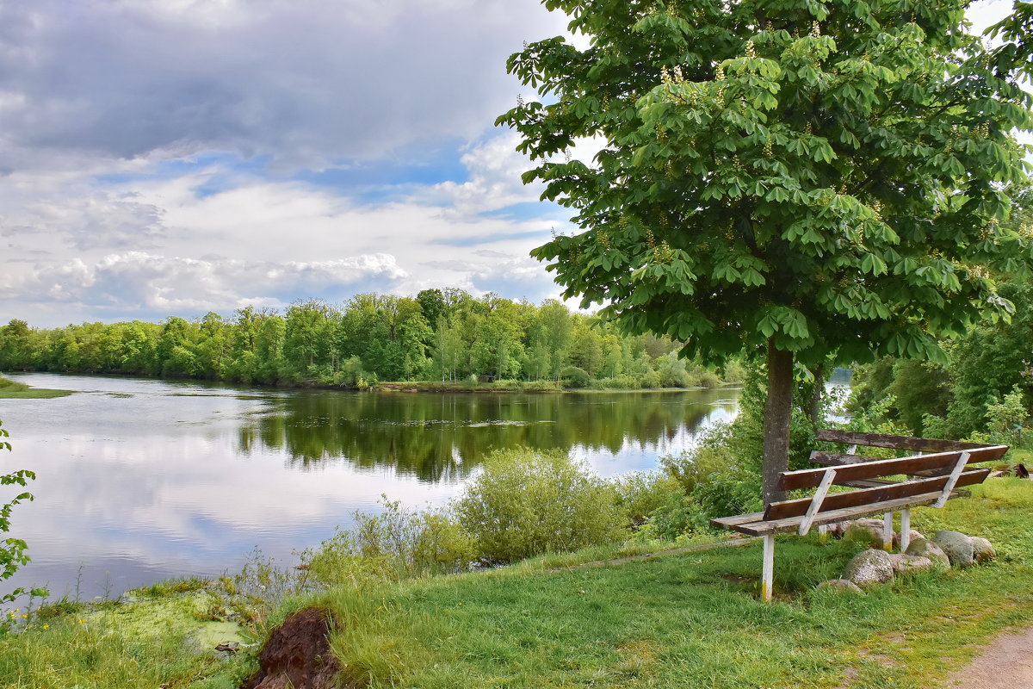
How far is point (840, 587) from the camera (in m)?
5.414
